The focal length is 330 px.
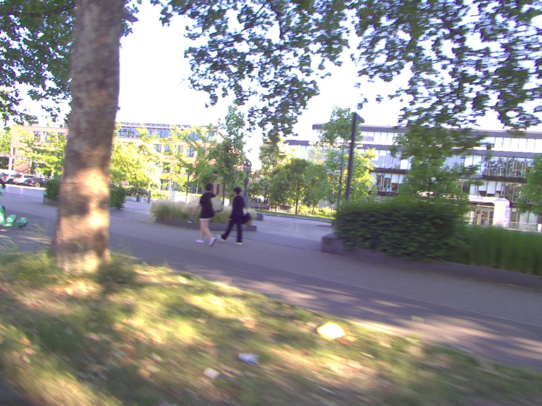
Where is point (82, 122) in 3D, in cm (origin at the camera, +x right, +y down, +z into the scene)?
(-235, -96, 431)

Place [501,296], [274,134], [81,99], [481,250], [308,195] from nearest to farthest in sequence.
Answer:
[81,99] < [501,296] < [481,250] < [274,134] < [308,195]

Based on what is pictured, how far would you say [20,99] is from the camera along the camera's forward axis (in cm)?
1120

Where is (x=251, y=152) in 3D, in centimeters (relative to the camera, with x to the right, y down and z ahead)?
(-119, -297, 2081)

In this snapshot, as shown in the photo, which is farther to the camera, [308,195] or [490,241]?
[308,195]

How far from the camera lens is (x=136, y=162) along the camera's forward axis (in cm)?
4044

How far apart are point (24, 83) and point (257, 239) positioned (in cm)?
802

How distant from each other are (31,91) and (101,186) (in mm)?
9751

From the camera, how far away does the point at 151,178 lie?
42534 millimetres

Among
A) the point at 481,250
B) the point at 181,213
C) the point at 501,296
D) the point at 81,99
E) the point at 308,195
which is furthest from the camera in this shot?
the point at 308,195

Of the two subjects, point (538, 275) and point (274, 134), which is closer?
point (538, 275)

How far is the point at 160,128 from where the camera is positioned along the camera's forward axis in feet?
254

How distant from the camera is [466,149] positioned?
8.40m

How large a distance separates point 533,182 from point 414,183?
7766 mm

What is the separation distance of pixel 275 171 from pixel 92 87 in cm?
2891

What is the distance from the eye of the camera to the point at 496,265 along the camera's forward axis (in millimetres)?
7392

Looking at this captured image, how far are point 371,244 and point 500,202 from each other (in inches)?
1716

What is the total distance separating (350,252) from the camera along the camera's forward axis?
913cm

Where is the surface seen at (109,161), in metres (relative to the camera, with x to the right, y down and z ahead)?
(-2.12, -0.52, 4.51)

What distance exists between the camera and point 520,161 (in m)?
50.3

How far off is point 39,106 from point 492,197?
47.2m

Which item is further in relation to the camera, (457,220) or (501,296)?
(457,220)

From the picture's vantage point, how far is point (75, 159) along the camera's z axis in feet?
14.1
